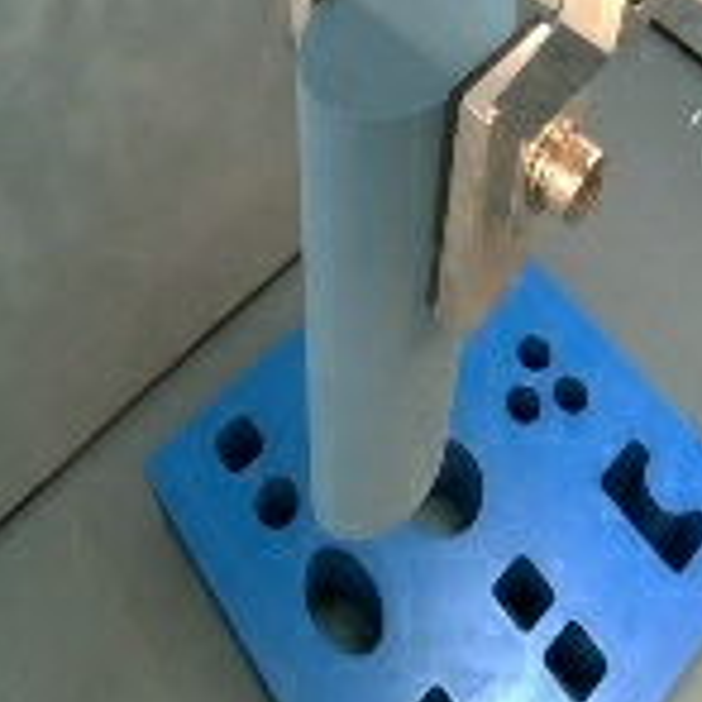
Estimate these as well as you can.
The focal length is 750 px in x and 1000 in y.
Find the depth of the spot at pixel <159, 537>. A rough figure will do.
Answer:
17 inches.
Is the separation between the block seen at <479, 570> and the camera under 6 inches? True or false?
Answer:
False.
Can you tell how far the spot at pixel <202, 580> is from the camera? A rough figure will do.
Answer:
15 inches.
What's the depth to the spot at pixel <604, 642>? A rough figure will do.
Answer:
13 inches.
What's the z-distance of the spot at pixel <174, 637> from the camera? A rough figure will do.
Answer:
16 inches.
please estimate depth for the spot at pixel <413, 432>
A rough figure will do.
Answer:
7 inches.
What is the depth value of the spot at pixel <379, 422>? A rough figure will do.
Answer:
6 inches.
